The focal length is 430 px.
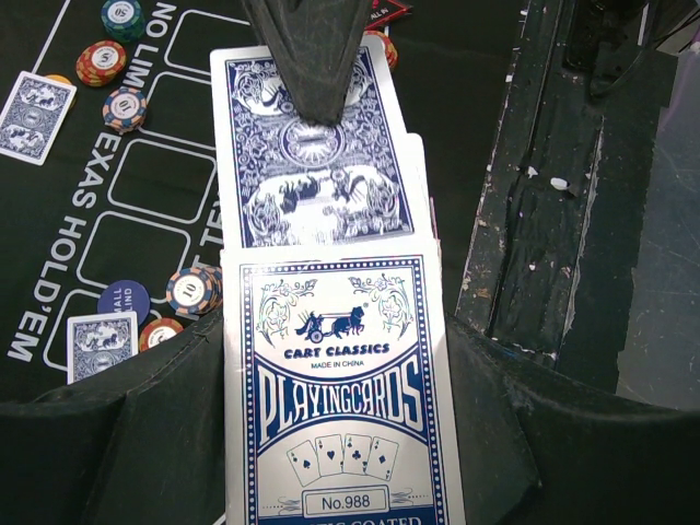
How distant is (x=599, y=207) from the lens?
416 mm

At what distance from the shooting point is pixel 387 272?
0.414 feet

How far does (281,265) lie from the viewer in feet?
0.41

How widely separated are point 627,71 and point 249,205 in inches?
19.23

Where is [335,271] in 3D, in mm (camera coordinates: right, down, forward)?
(-2, 2, 126)

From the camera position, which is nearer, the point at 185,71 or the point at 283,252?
the point at 283,252

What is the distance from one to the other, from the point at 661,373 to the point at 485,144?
266mm

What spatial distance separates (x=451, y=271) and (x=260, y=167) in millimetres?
291

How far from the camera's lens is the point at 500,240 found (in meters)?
0.42

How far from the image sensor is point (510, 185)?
426mm

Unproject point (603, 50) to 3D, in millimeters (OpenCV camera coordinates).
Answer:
(276, -227, 447)

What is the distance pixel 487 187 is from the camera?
0.42 m

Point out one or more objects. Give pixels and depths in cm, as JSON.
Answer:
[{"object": "blue-and-white playing card box", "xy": [334, 405], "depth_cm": 11.6}, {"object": "patterned-back card", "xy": [317, 186], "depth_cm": 13.5}]

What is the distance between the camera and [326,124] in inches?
5.58

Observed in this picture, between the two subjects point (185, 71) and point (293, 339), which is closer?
point (293, 339)

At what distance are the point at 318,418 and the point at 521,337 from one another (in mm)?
326

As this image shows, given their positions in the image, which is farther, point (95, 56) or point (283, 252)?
point (95, 56)

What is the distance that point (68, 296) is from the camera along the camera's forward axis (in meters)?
0.39
